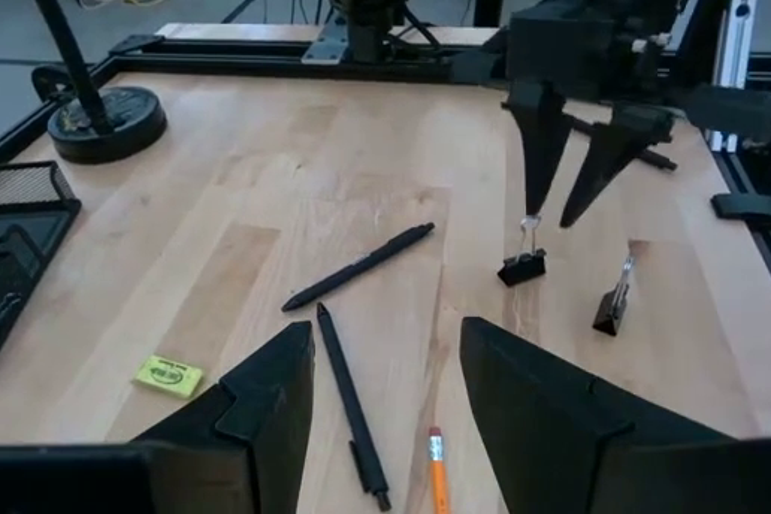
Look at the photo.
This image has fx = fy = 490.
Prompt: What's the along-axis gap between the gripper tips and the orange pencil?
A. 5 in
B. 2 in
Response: A. 5 in

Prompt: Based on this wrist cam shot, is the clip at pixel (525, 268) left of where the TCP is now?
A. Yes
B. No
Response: B. No

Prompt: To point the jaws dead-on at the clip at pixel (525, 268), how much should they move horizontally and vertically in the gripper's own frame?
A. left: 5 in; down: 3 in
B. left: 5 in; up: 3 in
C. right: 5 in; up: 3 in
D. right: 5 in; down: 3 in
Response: D. right: 5 in; down: 3 in

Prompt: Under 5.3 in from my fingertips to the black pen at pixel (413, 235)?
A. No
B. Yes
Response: A. No

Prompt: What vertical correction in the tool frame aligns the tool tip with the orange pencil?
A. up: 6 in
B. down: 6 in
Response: B. down: 6 in

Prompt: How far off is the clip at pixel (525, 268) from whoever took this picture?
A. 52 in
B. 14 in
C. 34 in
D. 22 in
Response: B. 14 in

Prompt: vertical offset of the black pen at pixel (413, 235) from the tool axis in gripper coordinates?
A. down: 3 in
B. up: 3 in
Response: A. down: 3 in

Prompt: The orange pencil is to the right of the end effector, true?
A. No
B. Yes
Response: B. Yes

